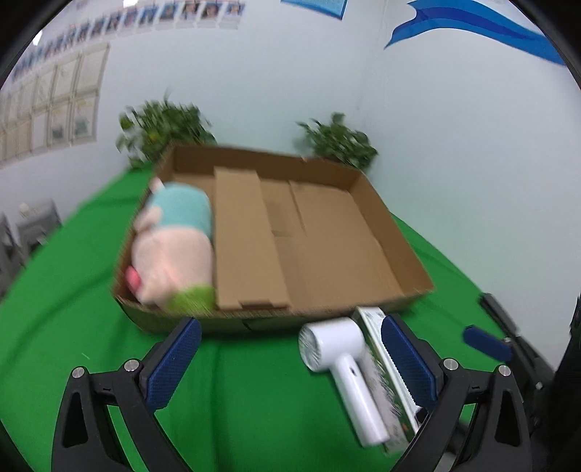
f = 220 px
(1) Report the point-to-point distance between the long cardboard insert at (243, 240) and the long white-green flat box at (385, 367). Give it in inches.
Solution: 9.1 in.
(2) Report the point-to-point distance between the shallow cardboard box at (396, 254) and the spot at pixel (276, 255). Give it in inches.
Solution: 10.9 in.
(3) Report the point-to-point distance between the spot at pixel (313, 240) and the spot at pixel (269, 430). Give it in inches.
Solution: 12.9 in.
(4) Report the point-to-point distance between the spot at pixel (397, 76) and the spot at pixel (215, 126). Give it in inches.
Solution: 42.2 in.
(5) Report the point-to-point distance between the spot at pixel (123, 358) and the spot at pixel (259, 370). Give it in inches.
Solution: 6.4 in.
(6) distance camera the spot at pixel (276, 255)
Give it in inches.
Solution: 11.2 in.
